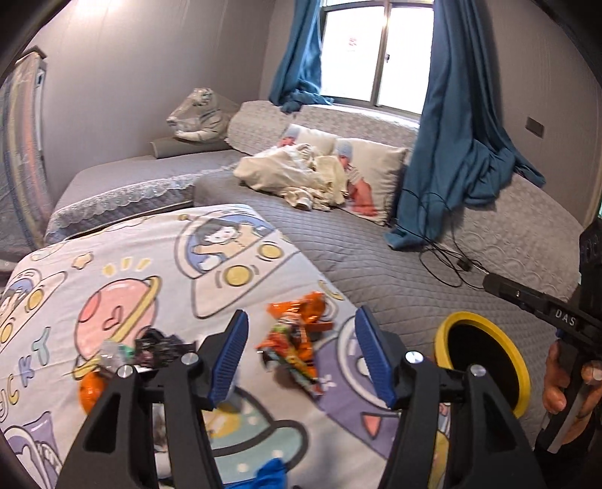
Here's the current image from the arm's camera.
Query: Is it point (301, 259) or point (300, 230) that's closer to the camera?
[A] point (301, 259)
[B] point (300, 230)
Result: A
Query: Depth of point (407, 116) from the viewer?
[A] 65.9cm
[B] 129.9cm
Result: B
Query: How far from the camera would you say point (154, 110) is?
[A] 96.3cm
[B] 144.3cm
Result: B
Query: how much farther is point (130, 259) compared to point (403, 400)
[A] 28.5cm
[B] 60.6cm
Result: A
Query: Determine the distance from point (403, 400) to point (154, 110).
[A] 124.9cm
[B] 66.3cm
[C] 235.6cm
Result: C
